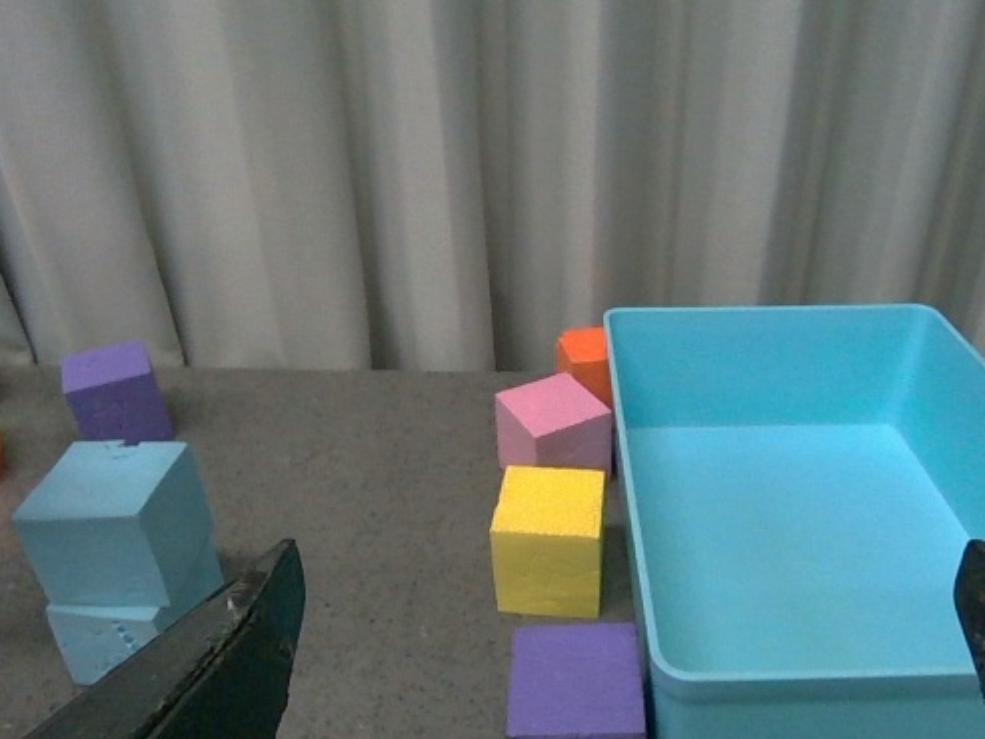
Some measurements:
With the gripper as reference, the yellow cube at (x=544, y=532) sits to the left.
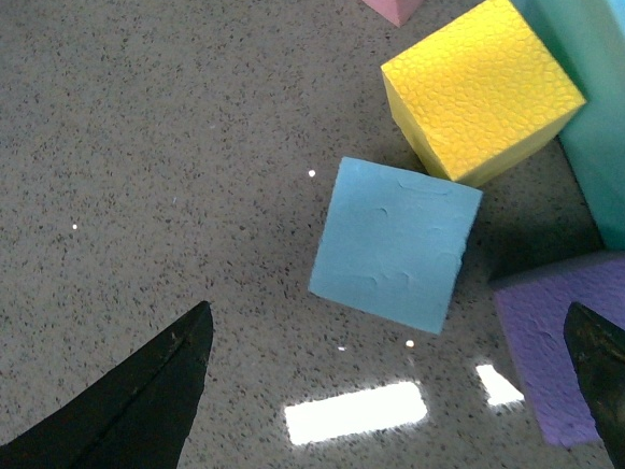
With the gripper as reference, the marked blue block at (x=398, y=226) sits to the right.
